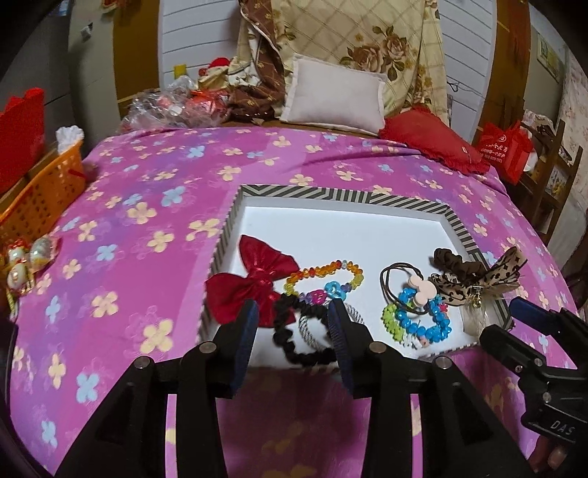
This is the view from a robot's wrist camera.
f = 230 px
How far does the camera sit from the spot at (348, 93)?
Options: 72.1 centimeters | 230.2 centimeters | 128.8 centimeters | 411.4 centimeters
72.1 centimeters
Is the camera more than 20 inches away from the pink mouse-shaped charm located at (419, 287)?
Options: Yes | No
No
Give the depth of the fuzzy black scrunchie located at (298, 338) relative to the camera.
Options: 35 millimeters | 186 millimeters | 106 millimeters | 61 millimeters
186 millimeters
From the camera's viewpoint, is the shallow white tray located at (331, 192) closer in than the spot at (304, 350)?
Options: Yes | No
No
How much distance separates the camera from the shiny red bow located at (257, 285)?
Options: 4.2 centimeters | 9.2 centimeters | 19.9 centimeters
19.9 centimeters
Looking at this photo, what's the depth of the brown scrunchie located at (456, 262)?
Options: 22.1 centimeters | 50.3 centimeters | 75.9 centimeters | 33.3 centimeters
22.1 centimeters
